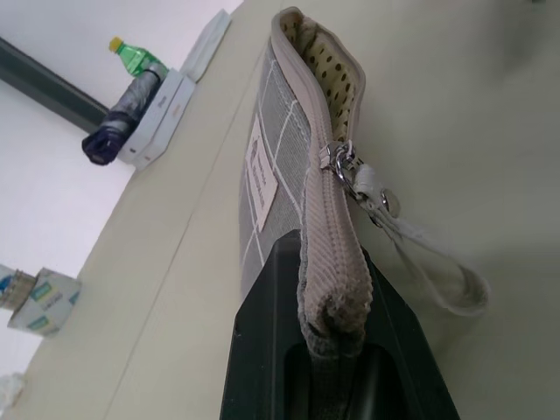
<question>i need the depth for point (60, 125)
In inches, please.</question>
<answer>About 35.2 in</answer>
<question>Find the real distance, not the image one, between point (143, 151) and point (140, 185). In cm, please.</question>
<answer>About 5.6 cm</answer>
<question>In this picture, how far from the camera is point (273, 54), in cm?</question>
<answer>About 13.1 cm</answer>
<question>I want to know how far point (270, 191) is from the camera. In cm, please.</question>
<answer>About 13.1 cm</answer>
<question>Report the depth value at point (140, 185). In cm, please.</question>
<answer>About 56.6 cm</answer>
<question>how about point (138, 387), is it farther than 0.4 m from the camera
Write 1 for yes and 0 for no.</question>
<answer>0</answer>
